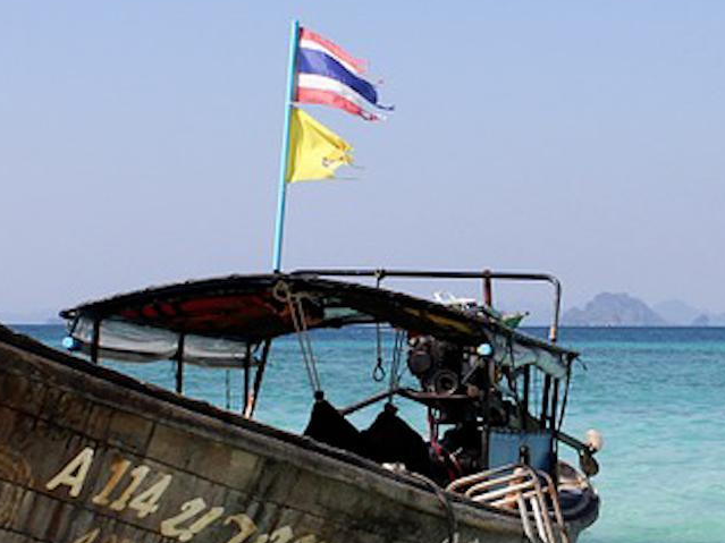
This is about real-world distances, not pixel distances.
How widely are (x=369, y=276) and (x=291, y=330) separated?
0.97 meters

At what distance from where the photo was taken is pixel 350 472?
6.57m

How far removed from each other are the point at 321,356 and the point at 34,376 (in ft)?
227

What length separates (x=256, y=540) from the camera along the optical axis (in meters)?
6.29

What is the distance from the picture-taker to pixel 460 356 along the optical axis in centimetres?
1214

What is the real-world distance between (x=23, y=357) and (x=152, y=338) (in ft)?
18.9

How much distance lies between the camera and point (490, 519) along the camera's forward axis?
26.7 feet

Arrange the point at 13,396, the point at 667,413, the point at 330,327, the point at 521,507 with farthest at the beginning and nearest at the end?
the point at 667,413, the point at 330,327, the point at 521,507, the point at 13,396

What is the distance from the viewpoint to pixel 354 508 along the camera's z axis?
6693 millimetres

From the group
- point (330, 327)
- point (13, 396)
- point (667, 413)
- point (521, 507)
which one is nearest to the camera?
point (13, 396)

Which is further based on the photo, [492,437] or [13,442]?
[492,437]

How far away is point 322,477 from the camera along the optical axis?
253 inches

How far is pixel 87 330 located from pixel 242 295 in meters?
1.38

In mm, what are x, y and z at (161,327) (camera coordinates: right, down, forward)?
(-1395, 399, 10983)

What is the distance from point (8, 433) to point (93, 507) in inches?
19.8

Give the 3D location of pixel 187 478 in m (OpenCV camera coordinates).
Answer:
(-0.66, 0.80, 5.93)

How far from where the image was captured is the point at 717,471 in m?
21.6

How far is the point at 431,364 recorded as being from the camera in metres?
12.0

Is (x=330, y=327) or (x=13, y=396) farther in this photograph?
(x=330, y=327)

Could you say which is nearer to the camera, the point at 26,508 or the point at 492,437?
the point at 26,508

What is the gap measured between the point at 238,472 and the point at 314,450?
0.43m

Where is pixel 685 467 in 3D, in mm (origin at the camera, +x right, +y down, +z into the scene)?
(4843, 2955, 22276)

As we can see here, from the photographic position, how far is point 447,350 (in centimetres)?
1210
